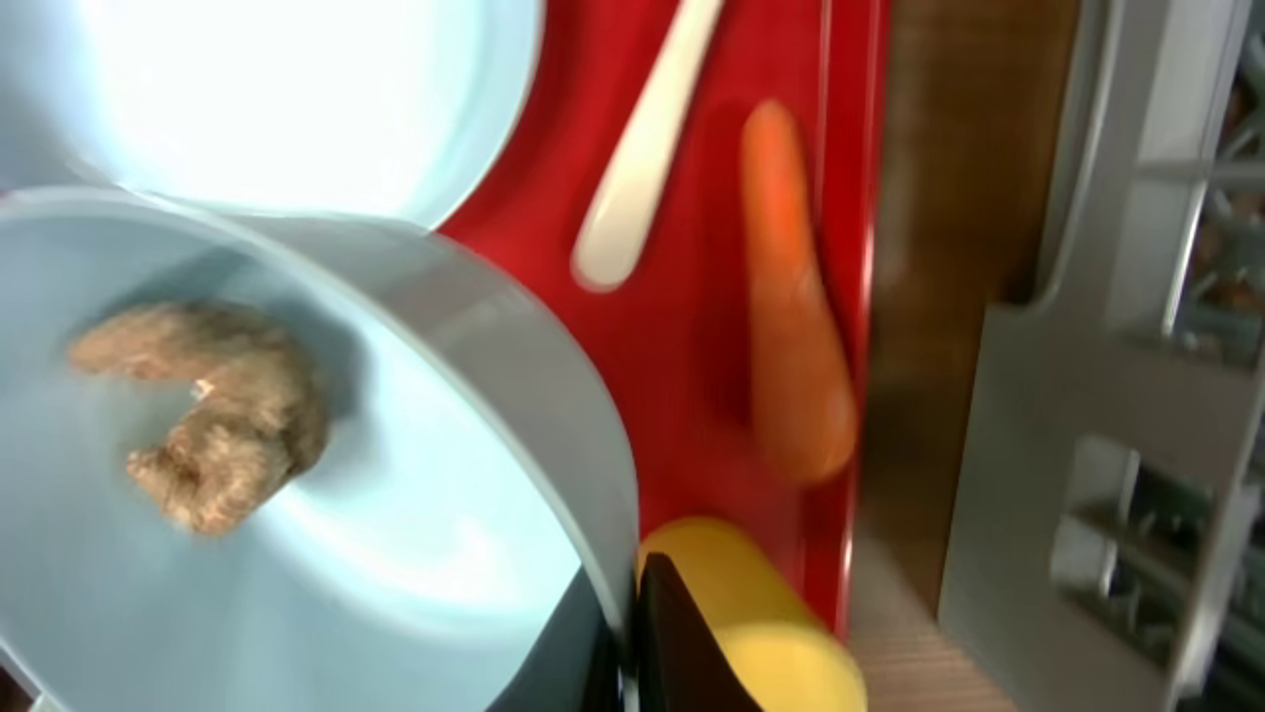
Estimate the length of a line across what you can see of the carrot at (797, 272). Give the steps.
Physical size: about 12.7 cm
Opposite edges: (791, 116), (807, 484)
Apparent size = sqrt((807 - 791)^2 + (484 - 116)^2) = 368 px
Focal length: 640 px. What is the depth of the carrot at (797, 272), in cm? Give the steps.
Depth = focal length * physical size / apparent size = 640 * 12.7 / 368 = 22.1 cm
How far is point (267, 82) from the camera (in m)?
0.203
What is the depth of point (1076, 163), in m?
0.213
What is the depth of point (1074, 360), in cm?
21.7
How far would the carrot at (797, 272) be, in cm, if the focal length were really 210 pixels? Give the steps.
Depth = focal length * physical size / apparent size = 210 * 12.7 / 368 = 7.2 cm
